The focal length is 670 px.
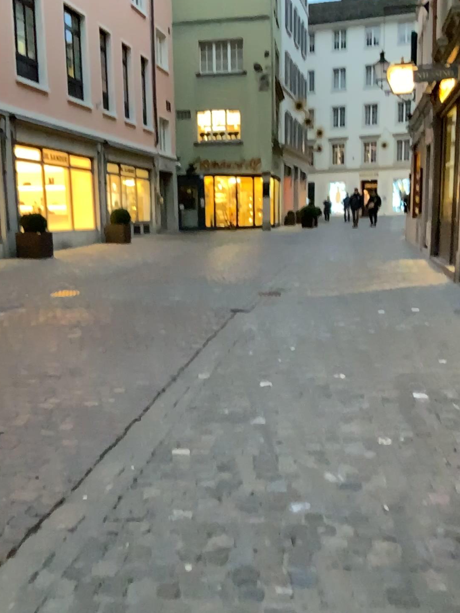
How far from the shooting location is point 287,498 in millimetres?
2803

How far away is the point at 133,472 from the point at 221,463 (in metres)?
0.42

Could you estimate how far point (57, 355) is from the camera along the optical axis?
4827mm

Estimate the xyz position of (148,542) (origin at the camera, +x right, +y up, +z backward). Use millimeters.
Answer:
(-303, -881, -2488)

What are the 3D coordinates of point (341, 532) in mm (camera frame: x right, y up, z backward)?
(418, -849, -2501)

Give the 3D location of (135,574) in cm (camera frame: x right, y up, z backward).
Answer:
(-32, -91, -227)

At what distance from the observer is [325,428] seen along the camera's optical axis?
11.9 feet

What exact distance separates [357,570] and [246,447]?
122 centimetres

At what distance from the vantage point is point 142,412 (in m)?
3.94

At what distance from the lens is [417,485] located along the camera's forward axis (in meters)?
2.89

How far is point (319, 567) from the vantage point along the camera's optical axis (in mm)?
2264

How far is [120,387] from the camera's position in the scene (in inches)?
171

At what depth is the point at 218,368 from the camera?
15.4 feet

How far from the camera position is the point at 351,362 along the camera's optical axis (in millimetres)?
4703
